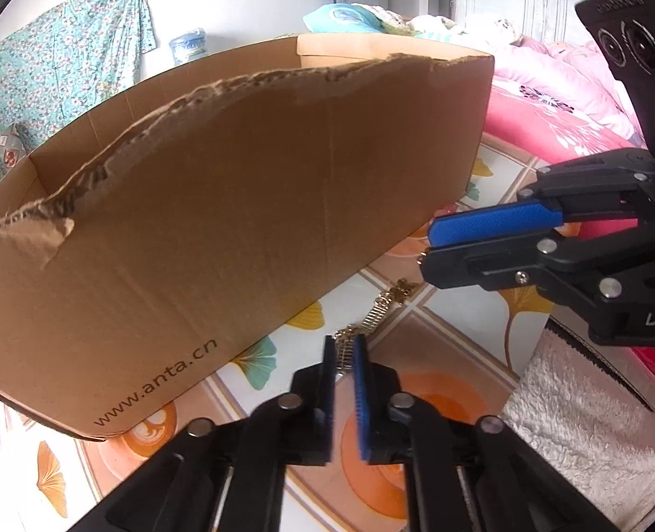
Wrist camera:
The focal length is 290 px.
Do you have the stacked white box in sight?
no

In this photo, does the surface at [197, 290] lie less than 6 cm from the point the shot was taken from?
no

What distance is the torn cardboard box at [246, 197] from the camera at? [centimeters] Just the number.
8.0

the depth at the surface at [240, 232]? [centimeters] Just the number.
8.6

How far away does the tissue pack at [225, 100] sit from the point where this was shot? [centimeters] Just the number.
no tissue pack visible

